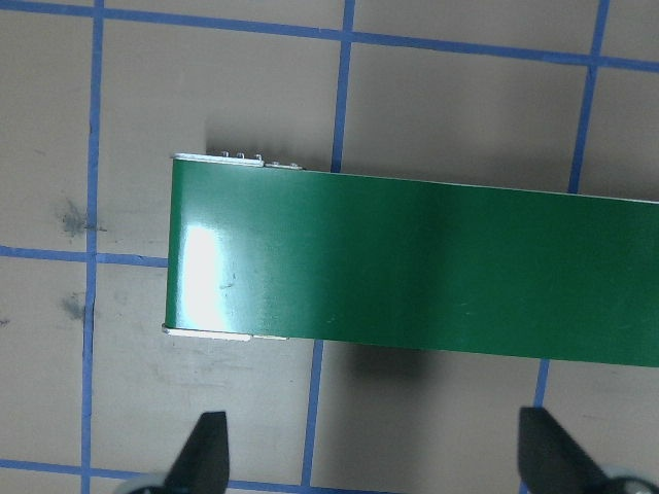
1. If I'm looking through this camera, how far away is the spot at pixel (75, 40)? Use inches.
18.2 in.
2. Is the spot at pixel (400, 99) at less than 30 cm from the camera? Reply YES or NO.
NO.
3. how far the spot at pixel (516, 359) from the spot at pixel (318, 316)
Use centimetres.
23.2 cm.
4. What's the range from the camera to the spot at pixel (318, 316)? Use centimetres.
42.8 cm.
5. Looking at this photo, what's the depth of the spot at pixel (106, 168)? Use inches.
18.9 in.
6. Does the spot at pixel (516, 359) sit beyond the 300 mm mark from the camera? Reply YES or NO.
YES.
